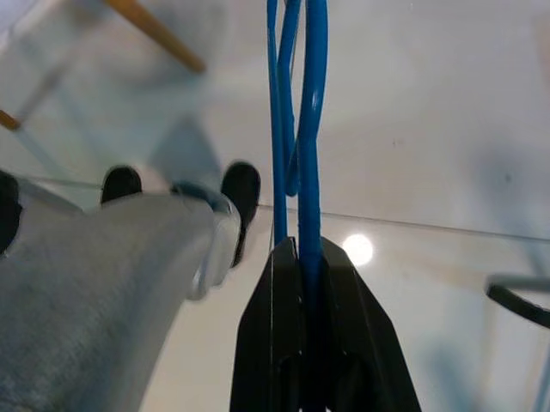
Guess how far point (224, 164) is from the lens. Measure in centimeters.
59.3 cm
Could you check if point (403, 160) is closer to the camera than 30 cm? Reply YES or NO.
NO
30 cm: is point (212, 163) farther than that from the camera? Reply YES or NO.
YES
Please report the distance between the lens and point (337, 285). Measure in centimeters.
7.6 cm
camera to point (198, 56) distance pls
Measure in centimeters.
55.1 cm
